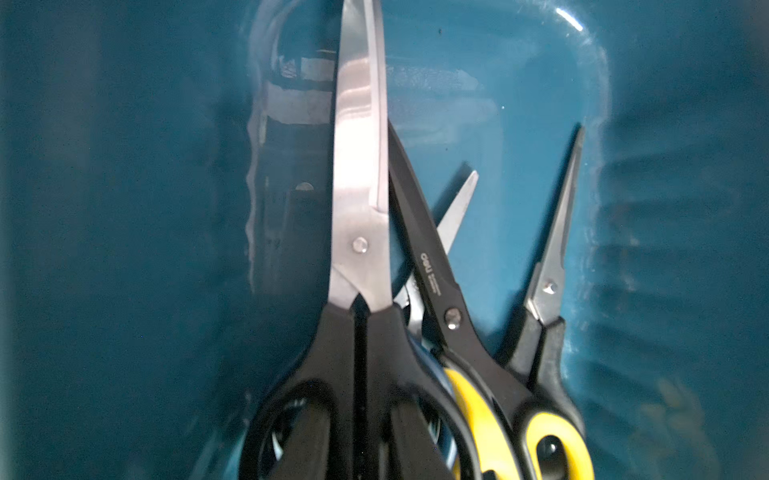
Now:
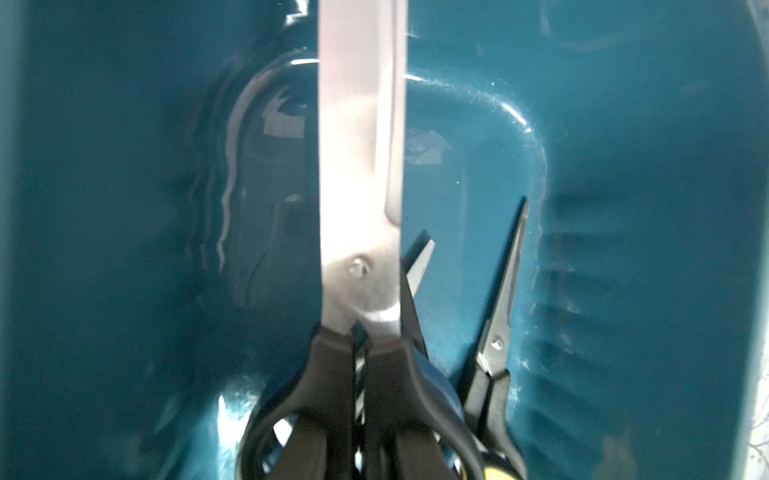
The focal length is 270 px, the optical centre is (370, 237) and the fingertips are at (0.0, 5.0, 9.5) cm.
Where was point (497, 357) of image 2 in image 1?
[549, 303]
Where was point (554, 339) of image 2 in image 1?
[616, 280]
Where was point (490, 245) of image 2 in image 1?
[541, 177]
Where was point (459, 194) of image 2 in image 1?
[503, 120]
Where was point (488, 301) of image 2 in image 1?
[538, 242]
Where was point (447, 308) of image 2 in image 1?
[493, 250]
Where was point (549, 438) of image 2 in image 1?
[610, 391]
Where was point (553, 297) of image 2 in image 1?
[615, 233]
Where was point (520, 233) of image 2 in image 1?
[575, 165]
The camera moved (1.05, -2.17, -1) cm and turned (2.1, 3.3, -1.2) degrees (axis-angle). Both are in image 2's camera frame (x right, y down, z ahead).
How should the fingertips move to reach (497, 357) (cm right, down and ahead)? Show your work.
In image 1: (549, 303)
Lens distortion: small
With the camera's turn undone = (549, 303) rotated by (-2.1, -3.3, 1.2) degrees = (528, 315)
Shift in y = 315 - 357 = -42 px
Pixels from centre = 315 - 237 = 78 px
Depth = (focal length * move down - pixels from centre * move ahead) / shift = (270 * (-2.17) - 78 * (-1)) / (-42) = (-585.9 - (-78)) / (-42) = -507.9 / (-42) = 12.1 cm
Right of the camera: about 5.7 cm
Down from the camera: about 5.1 cm
From the fingertips = (right, down, depth) - fingertips = (5.7, 5.1, 12.1) - (0.0, 5.0, 9.5) = (5.7, 0.1, 2.6) cm
Between the fingers? no
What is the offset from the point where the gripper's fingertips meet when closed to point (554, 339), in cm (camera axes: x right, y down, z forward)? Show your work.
In image 1: (616, 280)
Lens distortion: small
With the camera's turn undone = (616, 280) rotated by (-2.1, -3.3, 1.2) degrees = (589, 293)
Shift in y = 293 - 339 = -46 px
Pixels from centre = 293 - 237 = 56 px
Depth = (focal length * move down - pixels from centre * move ahead) / shift = (270 * (-2.17) - 56 * (-1)) / (-46) = (-585.9 - (-56)) / (-46) = -529.9 / (-46) = 11.5 cm
Right of the camera: about 7.9 cm
Down from the camera: about 4.1 cm
From the fingertips = (right, down, depth) - fingertips = (7.9, 4.1, 11.5) - (0.0, 5.0, 9.5) = (7.9, -0.9, 2.0) cm
Between the fingers? no
